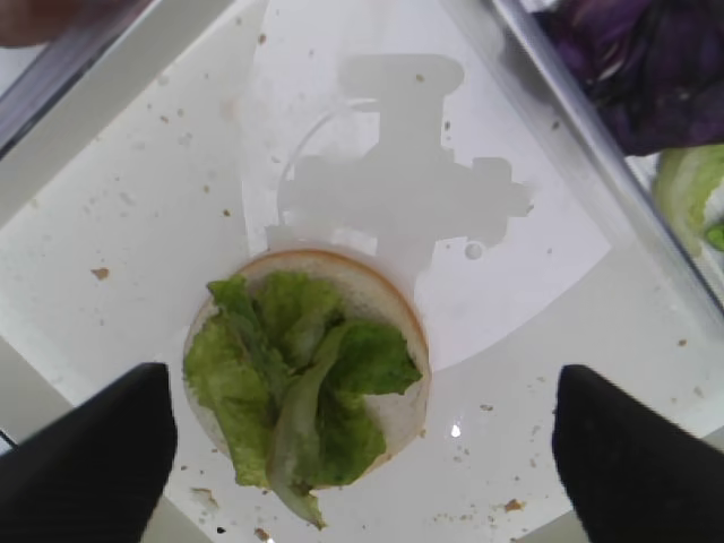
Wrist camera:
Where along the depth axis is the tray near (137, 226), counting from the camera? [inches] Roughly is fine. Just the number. 8
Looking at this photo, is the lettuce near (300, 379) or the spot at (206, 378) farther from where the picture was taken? spot at (206, 378)
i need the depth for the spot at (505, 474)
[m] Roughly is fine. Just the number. 0.23
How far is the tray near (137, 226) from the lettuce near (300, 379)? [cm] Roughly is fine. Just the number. 9
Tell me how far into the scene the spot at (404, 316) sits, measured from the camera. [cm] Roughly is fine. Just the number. 20
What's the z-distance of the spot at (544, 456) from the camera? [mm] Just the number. 227
